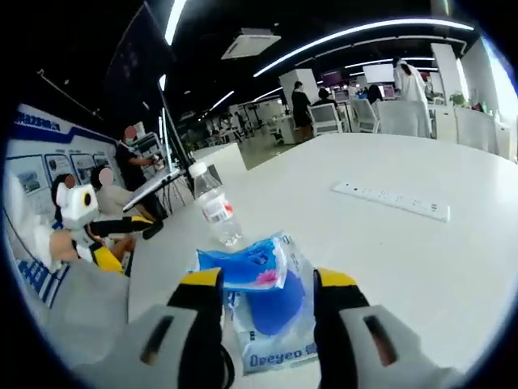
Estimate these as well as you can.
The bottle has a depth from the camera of 290mm.
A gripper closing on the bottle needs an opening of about 50mm.
